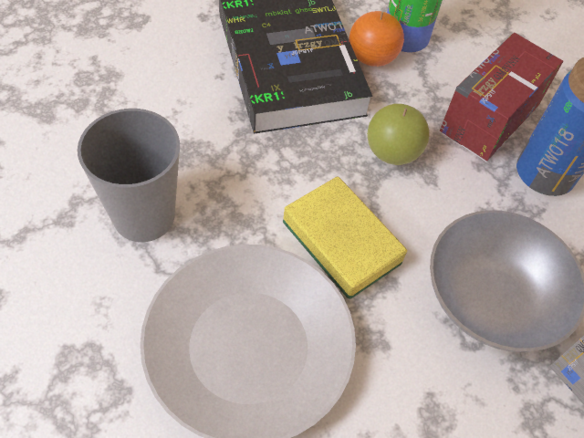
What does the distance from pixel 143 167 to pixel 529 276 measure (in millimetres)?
394

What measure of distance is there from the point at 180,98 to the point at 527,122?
40.1 cm

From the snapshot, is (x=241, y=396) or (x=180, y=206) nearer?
(x=241, y=396)

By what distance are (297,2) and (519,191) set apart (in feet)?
1.129

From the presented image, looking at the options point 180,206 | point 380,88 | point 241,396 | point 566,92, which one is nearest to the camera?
point 241,396

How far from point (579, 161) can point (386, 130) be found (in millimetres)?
193

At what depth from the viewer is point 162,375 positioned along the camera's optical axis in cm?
57.3

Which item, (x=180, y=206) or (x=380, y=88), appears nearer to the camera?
(x=180, y=206)

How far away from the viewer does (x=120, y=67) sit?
784 millimetres

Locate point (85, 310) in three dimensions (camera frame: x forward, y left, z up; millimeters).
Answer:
(619, 190, -84)

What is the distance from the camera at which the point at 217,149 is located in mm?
730

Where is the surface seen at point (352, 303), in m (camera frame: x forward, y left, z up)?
(0.642, -0.058, -0.080)

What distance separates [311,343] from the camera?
611mm

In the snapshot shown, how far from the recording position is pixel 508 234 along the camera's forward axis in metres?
0.668

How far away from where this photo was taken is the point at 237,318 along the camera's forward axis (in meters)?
0.621

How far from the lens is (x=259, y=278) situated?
2.095 feet

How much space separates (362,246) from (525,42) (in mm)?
311

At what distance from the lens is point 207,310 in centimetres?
62.3

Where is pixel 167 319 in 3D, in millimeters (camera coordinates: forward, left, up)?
(603, 111, -90)

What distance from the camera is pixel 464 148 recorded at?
0.755m

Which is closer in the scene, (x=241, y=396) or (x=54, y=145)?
(x=241, y=396)

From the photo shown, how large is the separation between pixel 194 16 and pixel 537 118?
1.414 feet

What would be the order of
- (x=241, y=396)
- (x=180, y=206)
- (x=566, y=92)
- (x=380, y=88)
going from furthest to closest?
(x=380, y=88) > (x=180, y=206) > (x=566, y=92) > (x=241, y=396)
